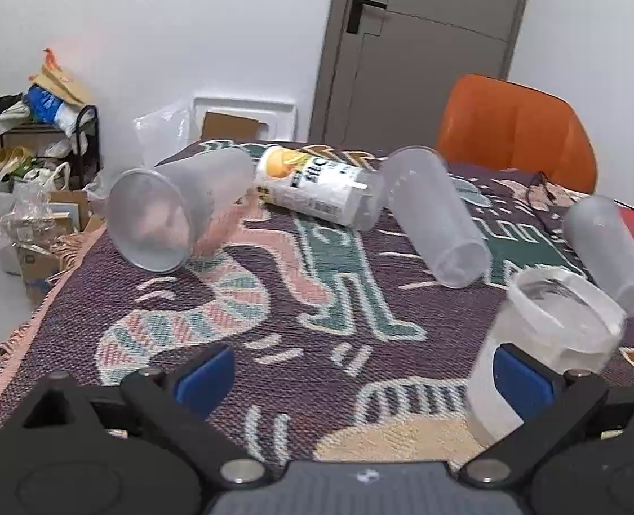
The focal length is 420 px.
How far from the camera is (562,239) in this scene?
0.492 metres

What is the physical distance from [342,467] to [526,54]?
196.8cm

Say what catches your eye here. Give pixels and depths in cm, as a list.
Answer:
- black handle (357, 8): 152.5 cm
- orange padded chair (517, 126): 92.8 cm

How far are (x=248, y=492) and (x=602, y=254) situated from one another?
0.456 meters

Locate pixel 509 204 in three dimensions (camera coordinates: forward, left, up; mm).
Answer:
(553, -274, 76)

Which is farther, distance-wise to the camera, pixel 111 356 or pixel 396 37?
pixel 396 37

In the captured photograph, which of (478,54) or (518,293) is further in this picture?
(478,54)

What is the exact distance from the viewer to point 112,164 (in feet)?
5.879

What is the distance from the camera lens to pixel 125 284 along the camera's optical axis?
0.311 meters

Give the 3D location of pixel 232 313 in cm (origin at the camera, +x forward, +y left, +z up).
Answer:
(30.1, 6.2, -4.0)

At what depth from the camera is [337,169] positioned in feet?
1.342

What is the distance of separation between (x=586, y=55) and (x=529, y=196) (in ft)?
3.481

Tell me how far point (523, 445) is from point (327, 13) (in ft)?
5.948

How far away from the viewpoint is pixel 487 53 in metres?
1.651

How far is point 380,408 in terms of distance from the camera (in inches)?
9.75

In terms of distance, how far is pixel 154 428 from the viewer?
76mm

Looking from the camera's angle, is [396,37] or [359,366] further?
[396,37]

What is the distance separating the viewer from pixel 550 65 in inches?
54.23
